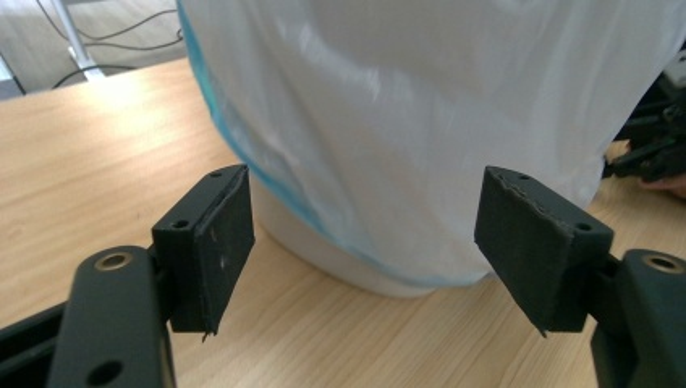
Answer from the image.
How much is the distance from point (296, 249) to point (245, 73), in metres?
About 0.150 metres apart.

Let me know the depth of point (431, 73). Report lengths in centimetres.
The camera is 12.6 centimetres from point (431, 73).

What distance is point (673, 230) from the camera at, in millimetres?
339 millimetres.

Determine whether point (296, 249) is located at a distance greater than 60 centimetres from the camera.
no

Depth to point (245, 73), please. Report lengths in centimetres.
I'd say 15.4 centimetres.

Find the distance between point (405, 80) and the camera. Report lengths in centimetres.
That's 13.1 centimetres.

